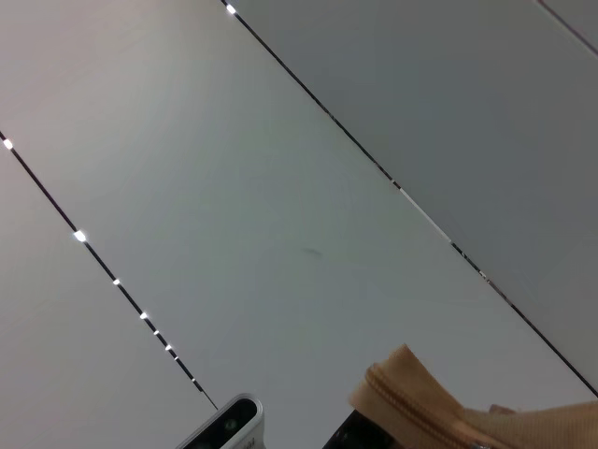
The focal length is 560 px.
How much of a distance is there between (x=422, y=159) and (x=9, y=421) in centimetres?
63.9

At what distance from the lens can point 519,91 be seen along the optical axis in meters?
0.61

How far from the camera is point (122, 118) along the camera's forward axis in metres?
0.86

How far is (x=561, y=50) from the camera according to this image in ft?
1.77

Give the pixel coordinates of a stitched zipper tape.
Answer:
(411, 403)

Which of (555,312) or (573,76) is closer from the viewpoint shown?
(573,76)

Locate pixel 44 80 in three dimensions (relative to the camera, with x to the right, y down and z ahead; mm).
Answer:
(-393, -218, 861)

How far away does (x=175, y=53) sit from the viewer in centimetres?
89.7

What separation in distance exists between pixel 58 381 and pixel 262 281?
293mm

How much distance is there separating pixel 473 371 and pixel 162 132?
1.881 feet

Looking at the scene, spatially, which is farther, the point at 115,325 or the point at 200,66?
the point at 200,66

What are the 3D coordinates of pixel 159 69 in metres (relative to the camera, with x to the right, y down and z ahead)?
(-0.227, -0.243, 0.887)

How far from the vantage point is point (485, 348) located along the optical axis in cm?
81.4

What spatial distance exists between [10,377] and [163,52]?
1.697 feet

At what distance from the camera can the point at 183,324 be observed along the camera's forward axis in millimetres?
780

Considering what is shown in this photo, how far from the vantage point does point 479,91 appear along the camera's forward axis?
0.65 meters

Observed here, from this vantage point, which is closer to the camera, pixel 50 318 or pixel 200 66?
pixel 50 318

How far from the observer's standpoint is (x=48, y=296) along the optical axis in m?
0.77
